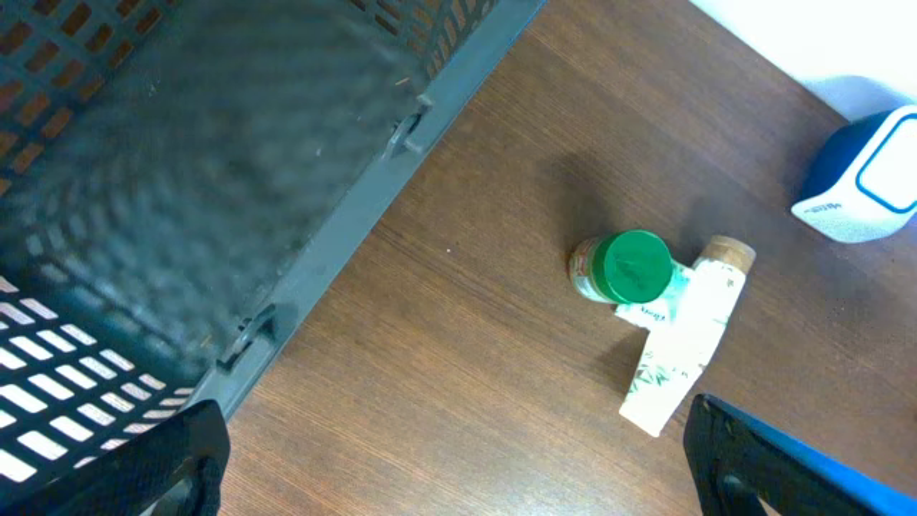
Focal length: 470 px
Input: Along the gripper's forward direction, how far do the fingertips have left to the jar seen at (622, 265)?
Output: 29.2 centimetres
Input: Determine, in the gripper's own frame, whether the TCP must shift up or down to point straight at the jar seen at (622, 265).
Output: down
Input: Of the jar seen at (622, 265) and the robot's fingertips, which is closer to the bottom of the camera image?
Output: the robot's fingertips
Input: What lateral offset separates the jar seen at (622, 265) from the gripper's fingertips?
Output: 14.2 centimetres right
